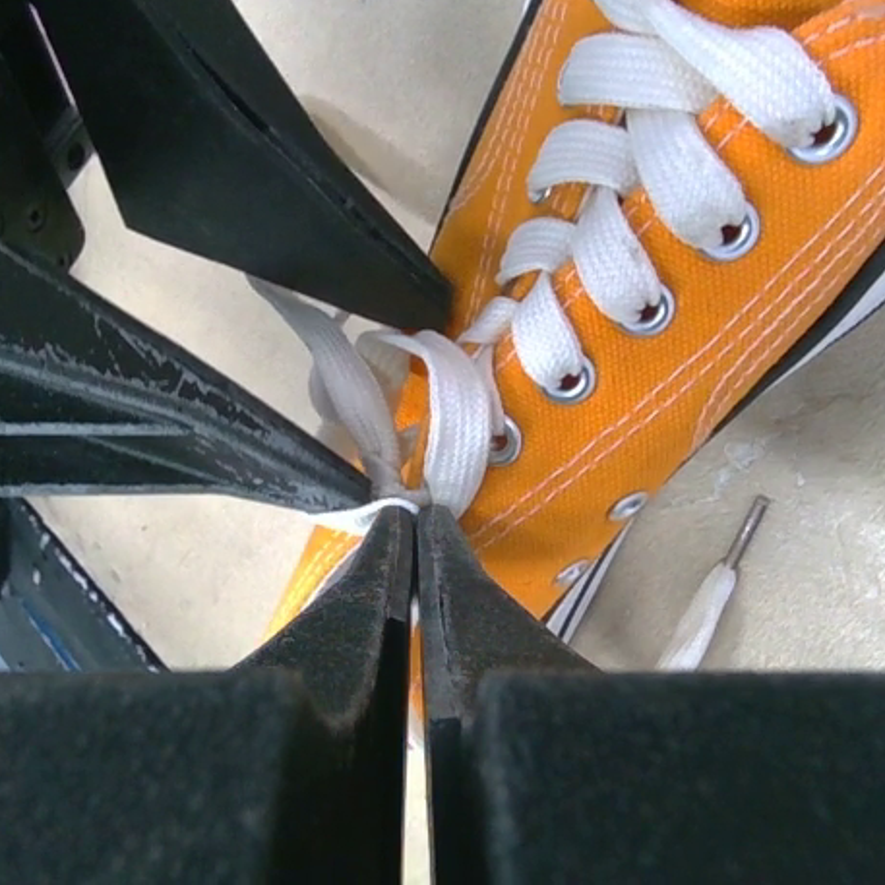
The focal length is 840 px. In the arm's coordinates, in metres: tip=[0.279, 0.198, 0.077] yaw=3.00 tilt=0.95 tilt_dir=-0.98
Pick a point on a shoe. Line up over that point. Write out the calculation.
Shoe: pixel (765, 119)
Where the gripper would land: (613, 446)
Error right in the image ≈ 0.050 m
Error up in the image ≈ 0.065 m
Image right, in the arm's axes = (cos(yaw), sin(yaw)) = (cos(3.00), sin(3.00)) = (-0.990, 0.141)
Image up, in the arm's axes = (-sin(yaw), cos(yaw)) = (-0.141, -0.990)
Move = error right · image right + error up · image up = 0.050 · (-0.990, 0.141) + 0.065 · (-0.141, -0.990) = (-0.059, -0.057) m
Goal = tip + move = (0.279, 0.198) + (-0.059, -0.057) = (0.220, 0.141) m
Length of the move = √((-0.059)² + (-0.057)²) = 0.082 m
Already lined up (within 0.02 m)? 0.082 ≥ 0.02, so no
